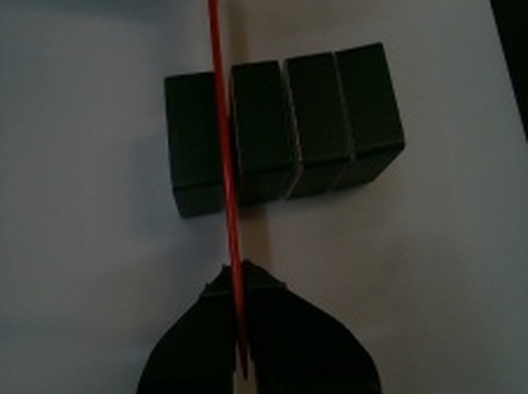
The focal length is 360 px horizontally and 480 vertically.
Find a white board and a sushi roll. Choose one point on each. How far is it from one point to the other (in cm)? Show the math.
White board: pixel (71, 271), depth ≈ 16.6 cm
Sushi roll: pixel (316, 127), depth ≈ 14.0 cm
Difference in the image plane ≈ 11.6 cm
Depth difference = 16.6 − 14.0 = 2.6 cm
Distance = √(difference in the image plane² + depth difference²) = √(11.6² + 2.6²) = 11.9 cm
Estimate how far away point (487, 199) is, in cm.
17.4
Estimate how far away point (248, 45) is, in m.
0.186
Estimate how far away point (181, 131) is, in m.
0.141
